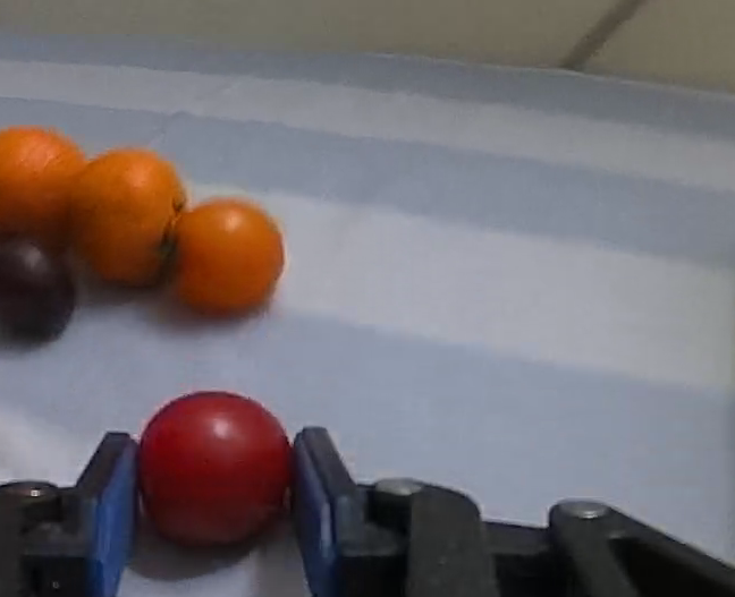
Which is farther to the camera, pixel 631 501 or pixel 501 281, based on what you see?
pixel 501 281

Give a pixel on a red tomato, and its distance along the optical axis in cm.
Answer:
(214, 467), 12.7 cm

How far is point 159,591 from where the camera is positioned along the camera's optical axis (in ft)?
0.48

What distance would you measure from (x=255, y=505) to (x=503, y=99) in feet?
0.91

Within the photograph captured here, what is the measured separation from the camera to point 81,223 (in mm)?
215

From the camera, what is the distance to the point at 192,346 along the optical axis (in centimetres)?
21.0

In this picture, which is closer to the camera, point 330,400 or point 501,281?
point 330,400

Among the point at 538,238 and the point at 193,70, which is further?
the point at 193,70

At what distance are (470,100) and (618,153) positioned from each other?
0.08 m

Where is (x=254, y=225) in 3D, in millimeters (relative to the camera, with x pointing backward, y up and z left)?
(-212, 18, 28)

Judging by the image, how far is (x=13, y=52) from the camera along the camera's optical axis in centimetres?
43.1

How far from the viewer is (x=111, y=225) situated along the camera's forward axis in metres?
0.21

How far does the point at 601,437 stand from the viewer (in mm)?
186

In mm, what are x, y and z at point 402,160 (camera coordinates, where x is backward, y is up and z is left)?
(-307, 50, -13)

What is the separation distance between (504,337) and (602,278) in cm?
4.4

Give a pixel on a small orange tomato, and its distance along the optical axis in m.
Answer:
[227, 255], 0.207 m

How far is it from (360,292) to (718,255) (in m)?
0.12

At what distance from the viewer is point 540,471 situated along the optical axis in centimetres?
17.7

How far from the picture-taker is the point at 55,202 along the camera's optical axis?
0.22 metres
